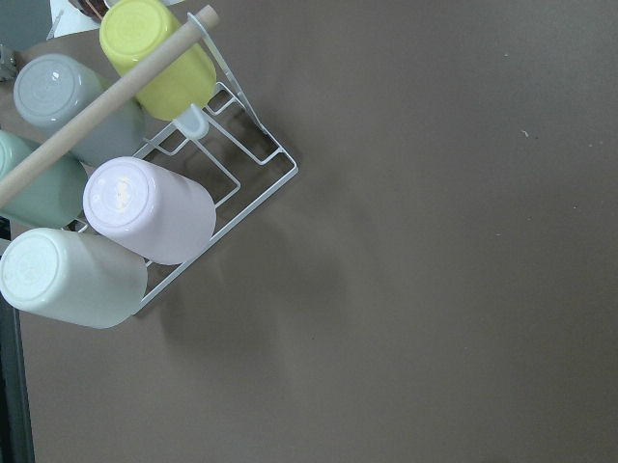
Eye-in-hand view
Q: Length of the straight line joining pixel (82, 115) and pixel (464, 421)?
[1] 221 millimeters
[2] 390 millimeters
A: [2] 390 millimeters
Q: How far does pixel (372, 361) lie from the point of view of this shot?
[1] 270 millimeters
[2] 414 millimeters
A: [2] 414 millimeters
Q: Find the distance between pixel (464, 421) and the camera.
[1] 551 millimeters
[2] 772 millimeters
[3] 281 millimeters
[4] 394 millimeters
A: [4] 394 millimeters
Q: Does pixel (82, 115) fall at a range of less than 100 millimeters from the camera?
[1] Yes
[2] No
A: [2] No
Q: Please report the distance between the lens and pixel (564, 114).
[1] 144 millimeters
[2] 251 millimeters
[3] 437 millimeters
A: [3] 437 millimeters
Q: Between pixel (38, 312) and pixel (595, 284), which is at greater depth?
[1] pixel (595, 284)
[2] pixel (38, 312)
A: [1] pixel (595, 284)
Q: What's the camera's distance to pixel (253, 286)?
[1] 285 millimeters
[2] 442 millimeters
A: [2] 442 millimeters
